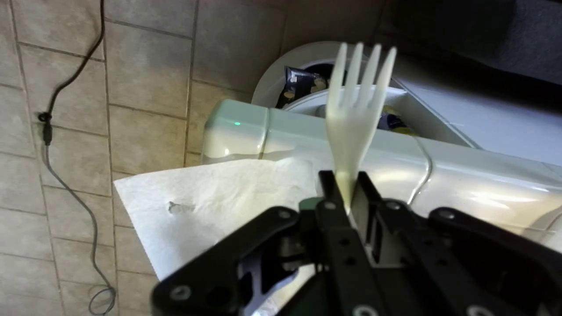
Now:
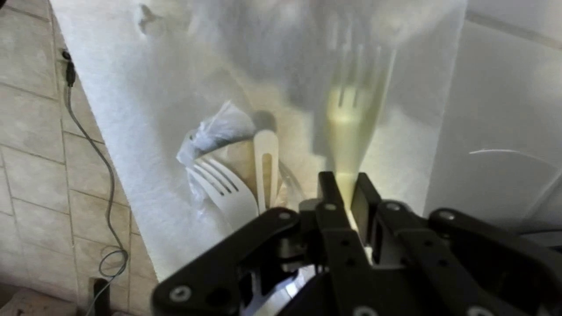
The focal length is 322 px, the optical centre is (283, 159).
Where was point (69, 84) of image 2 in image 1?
[46, 143]
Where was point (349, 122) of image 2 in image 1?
moved
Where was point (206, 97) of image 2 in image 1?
[203, 236]
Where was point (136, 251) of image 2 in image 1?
[123, 286]
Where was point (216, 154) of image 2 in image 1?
hidden
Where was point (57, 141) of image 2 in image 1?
[37, 195]
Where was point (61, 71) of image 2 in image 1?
[38, 132]
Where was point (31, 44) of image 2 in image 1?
[6, 111]
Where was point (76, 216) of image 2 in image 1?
[60, 261]
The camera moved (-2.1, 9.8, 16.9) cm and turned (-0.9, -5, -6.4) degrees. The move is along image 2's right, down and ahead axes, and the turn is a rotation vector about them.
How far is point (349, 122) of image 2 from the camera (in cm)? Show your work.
In image 1: it moved, so can't triangulate
Estimated depth ≈ 16.5 cm
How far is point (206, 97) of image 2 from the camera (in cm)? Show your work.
In image 1: (203, 236)
Lens distortion: small
Without the rotation = (203, 236) rotated by (0.9, 5, 6.4) degrees = (225, 222)
Shift in y = 222 − 97 = 125 px
Pixels from centre = 222 − 159 = 63 px
Depth = (focal length × move down − pixels from centre × move ahead) / shift = (322 × 9.8 − 63 × 16.9) / 125 = (3155.6 − 1064.7) / 125 = 2090.9 / 125 = 16.7 cm
